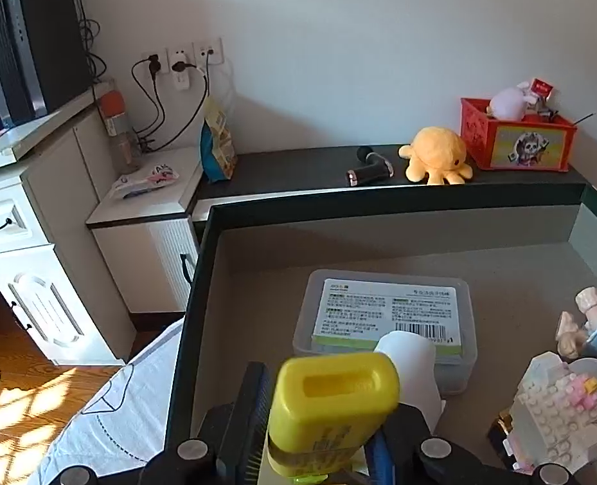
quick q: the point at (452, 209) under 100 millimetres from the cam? No
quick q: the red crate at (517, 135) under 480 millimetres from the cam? No
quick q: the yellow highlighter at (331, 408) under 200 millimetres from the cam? Yes
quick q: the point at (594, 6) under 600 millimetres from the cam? No
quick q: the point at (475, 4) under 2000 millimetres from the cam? Yes
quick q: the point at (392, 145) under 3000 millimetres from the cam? Yes
